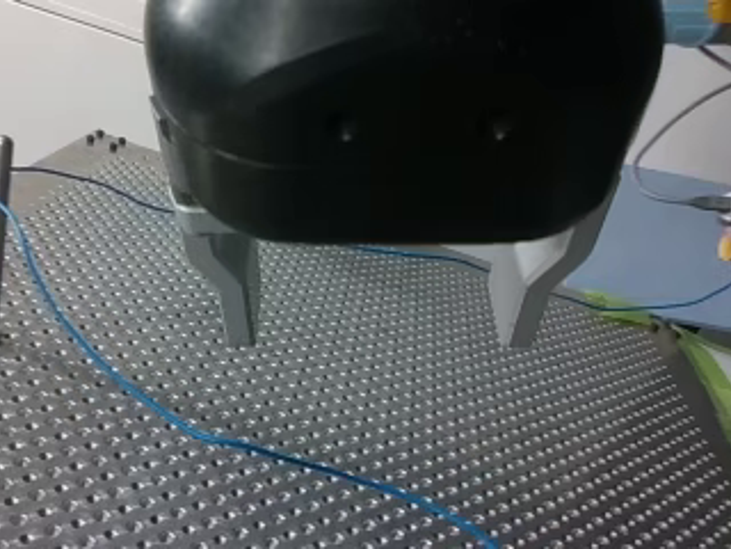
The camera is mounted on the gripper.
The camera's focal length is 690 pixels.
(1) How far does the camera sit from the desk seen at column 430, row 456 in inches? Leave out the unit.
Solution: 21.5
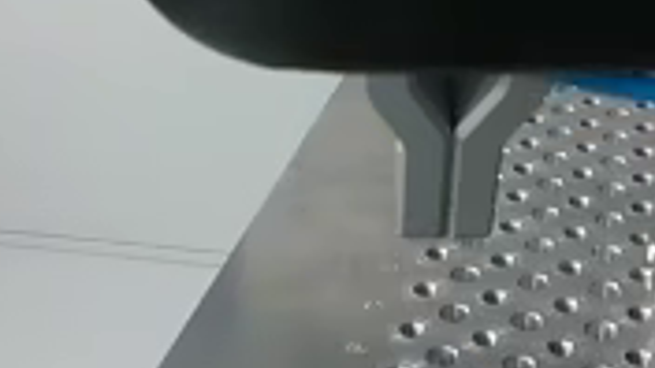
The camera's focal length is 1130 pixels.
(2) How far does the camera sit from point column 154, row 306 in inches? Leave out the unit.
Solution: 60.0
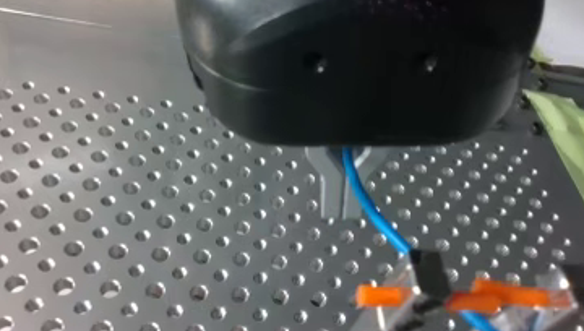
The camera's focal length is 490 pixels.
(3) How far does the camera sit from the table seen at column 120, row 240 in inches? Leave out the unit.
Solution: 9.8
